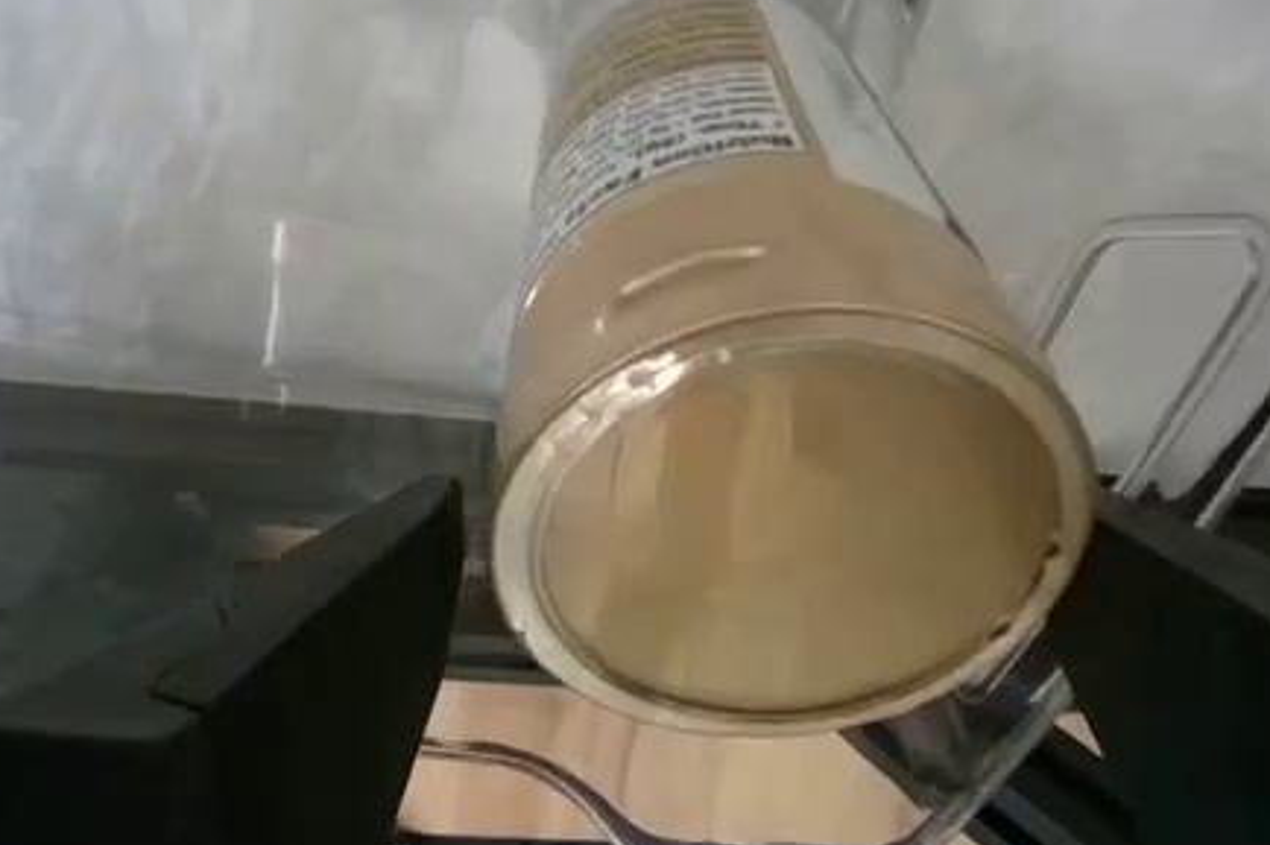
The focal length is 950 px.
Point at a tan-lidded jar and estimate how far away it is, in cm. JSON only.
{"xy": [803, 495], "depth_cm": 10.1}
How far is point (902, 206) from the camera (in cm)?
10.1
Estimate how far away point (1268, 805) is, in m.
0.070
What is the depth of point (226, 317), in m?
0.208
